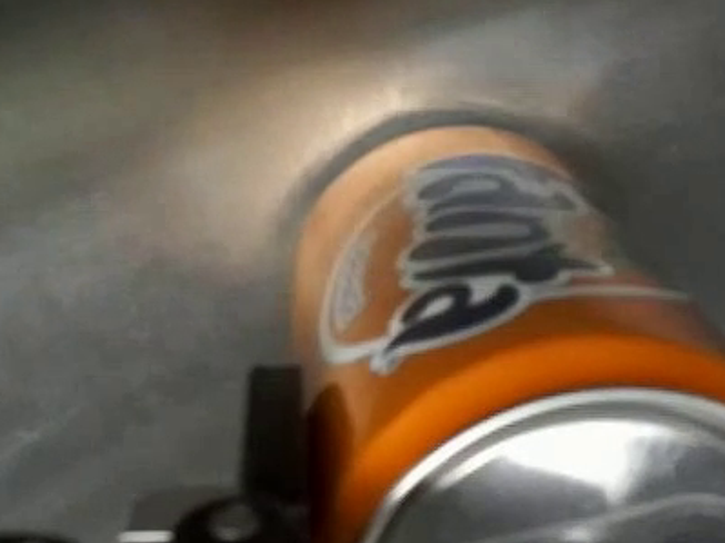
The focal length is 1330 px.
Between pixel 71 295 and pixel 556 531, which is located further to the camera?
pixel 71 295

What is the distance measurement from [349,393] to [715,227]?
107 millimetres

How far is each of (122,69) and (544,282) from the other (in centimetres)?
9.3

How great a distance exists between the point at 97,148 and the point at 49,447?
5.8cm

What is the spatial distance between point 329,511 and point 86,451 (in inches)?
4.36

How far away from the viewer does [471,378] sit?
136 mm

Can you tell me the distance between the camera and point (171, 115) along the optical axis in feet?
0.719

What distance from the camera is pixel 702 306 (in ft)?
0.789

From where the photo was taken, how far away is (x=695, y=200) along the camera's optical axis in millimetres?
233

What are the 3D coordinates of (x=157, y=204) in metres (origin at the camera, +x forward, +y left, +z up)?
(0.225, 0.035, 0.011)

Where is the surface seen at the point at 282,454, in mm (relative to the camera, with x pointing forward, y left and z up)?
(147, 9, -20)

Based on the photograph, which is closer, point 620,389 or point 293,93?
point 620,389

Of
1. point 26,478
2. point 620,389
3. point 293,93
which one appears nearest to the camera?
point 620,389

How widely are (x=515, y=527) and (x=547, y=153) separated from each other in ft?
0.309

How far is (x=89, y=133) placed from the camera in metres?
0.219

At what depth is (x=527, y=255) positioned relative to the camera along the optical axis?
162mm

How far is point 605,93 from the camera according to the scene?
224mm

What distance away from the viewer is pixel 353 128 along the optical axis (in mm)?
223

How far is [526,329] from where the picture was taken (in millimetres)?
142

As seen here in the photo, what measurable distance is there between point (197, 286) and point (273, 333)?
1.6 cm

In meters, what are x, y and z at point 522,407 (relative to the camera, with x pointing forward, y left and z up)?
(0.133, -0.016, -0.014)

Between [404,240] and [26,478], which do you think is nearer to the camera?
[404,240]

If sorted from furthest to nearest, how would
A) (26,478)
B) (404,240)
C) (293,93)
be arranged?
(26,478), (293,93), (404,240)
